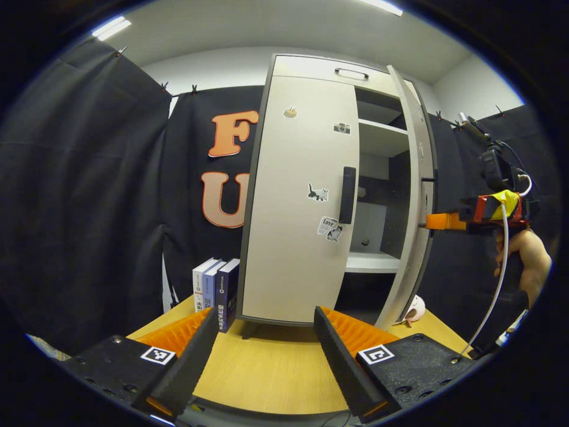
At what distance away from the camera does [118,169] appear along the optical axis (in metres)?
0.634

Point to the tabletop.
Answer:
[269, 370]

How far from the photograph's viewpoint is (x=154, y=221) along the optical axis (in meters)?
0.902

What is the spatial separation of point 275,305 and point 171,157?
103.4cm

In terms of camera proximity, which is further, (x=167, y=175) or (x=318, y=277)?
(x=167, y=175)

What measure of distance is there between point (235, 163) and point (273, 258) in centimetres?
69.5

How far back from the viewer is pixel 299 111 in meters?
0.456

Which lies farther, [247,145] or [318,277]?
[247,145]

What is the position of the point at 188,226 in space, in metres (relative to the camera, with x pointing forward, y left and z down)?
(1.011, 0.549, 0.087)

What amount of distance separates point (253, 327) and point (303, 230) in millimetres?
418

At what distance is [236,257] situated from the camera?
1.013 m

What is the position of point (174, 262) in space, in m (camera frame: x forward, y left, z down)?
(0.983, 0.652, 0.334)

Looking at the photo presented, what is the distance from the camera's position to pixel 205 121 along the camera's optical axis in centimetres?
95.9

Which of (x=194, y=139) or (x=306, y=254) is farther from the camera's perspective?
(x=194, y=139)

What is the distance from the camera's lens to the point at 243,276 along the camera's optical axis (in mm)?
472

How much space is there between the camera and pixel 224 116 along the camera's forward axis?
0.953m

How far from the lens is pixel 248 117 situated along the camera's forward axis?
3.113 ft

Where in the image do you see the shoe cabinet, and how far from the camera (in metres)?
(299, 194), 0.463 metres

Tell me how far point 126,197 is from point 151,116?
552 mm
